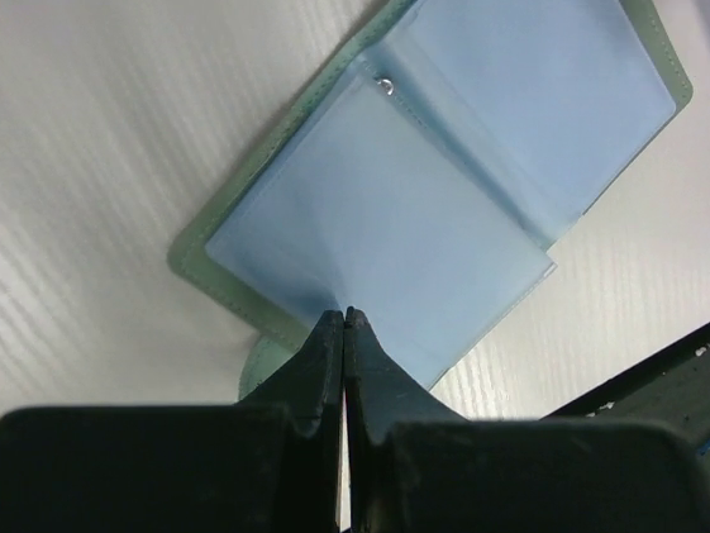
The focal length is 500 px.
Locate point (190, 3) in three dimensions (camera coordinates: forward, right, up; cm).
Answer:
(11.9, -4.1, 6.5)

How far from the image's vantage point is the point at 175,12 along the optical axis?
11.9 cm

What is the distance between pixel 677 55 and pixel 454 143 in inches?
3.74

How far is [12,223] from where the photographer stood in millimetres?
122

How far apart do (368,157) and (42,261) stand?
92 mm

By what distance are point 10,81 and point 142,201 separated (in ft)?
0.13

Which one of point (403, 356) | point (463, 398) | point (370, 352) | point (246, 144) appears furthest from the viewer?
point (463, 398)

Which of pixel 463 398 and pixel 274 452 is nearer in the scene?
pixel 274 452

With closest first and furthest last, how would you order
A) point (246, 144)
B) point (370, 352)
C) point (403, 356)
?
1. point (370, 352)
2. point (246, 144)
3. point (403, 356)

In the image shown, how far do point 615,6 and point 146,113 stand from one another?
0.460 ft

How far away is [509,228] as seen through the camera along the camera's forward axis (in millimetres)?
162

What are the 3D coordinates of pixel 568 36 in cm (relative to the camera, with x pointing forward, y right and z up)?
(14.5, 6.3, 6.8)

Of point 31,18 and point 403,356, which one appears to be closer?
point 31,18

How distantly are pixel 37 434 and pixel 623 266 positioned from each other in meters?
0.21

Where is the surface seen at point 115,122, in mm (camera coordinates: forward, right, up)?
(123, -61, 37)

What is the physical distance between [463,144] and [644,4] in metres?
0.08

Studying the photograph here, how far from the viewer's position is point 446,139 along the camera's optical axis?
145 millimetres

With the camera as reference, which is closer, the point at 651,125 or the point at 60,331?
the point at 60,331

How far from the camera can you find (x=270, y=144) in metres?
0.14

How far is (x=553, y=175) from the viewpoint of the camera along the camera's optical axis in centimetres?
16.5

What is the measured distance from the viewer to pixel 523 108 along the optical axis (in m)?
0.15

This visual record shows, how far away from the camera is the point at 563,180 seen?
0.17m

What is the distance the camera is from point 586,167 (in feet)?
0.56
